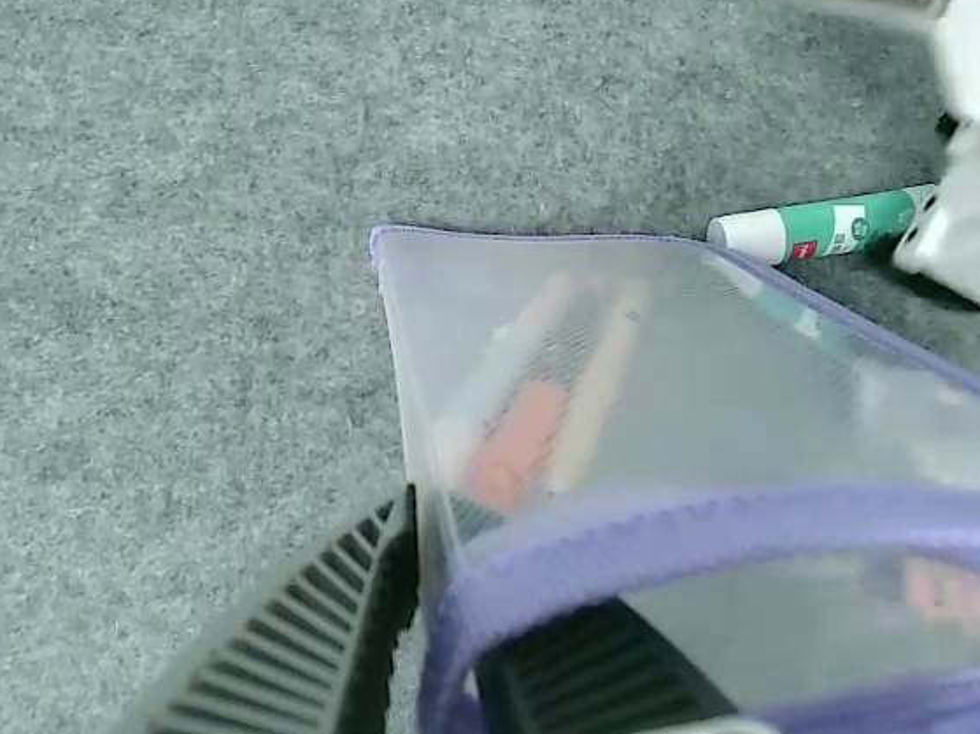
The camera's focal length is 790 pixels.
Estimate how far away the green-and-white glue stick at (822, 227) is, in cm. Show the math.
True span ≈ 1.8 cm
Endpoints: (819, 202), (827, 254)
Span in pixels = √((827 - 819)² + (254 - 202)²) = 53 px
Distance from the camera = focal length · true span / span in pixels = 790 · 1.8 / 53 = 26.8 cm
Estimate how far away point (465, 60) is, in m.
0.297
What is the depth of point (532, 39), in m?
0.299
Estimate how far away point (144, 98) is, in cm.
29.1
